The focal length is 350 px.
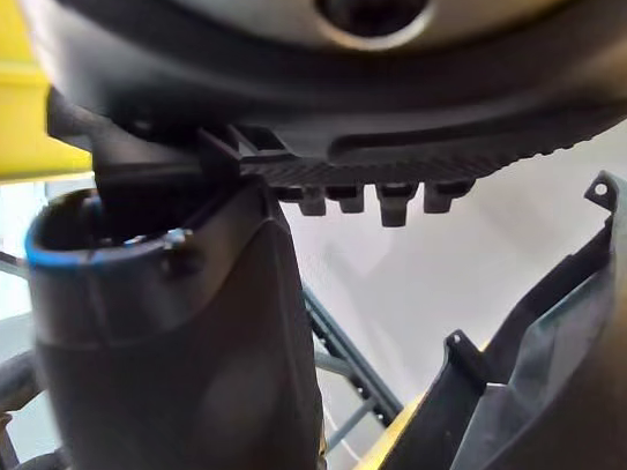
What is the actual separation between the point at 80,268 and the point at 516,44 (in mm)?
66

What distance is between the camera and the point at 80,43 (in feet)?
0.169

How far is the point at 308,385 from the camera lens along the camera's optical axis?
7.4cm

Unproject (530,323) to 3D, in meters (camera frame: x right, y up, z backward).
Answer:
(0.109, -0.045, -0.168)

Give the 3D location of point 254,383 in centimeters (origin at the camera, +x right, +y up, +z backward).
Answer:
(-1.0, -2.6, -6.1)

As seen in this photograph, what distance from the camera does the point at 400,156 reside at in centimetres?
6.6

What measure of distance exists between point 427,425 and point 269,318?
146 mm

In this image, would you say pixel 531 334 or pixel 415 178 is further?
pixel 531 334

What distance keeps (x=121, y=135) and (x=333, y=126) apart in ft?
0.117

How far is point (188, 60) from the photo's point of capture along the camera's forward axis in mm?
49

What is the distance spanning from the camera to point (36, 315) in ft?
0.170

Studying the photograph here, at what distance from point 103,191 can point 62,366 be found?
0.091 feet

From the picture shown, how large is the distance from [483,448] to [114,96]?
17.6cm

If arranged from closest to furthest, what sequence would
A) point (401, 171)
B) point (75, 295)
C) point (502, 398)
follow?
point (75, 295)
point (401, 171)
point (502, 398)

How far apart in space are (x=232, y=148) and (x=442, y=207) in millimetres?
73

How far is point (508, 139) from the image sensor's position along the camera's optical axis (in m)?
0.060

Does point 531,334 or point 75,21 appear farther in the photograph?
point 531,334

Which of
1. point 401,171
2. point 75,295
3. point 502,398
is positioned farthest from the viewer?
point 502,398

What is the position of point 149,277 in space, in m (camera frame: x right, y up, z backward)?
(-0.022, -0.006, -0.048)

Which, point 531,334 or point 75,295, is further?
point 531,334

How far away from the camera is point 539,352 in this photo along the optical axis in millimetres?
149

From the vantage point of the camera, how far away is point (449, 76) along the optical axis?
1.94 inches

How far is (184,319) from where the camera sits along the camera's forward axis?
0.170 feet
